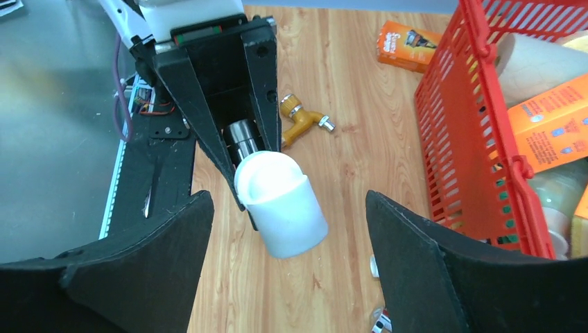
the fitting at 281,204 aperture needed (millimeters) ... 33
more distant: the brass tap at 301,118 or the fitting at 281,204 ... brass tap
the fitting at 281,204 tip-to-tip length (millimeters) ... 58
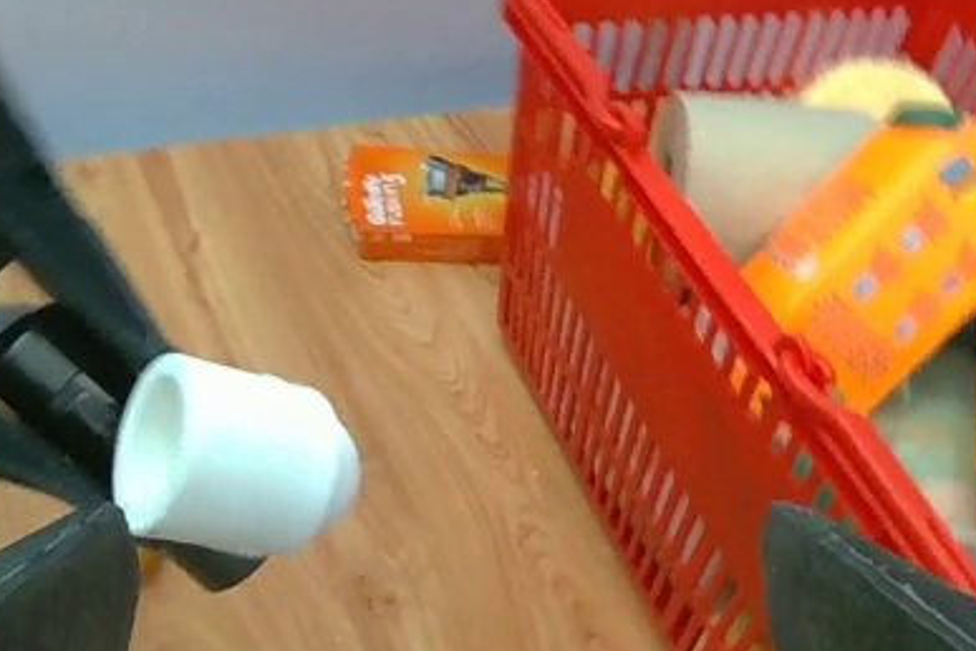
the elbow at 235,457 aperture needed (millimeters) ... 34
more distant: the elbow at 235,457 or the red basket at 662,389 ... red basket
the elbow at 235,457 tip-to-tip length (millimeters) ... 48
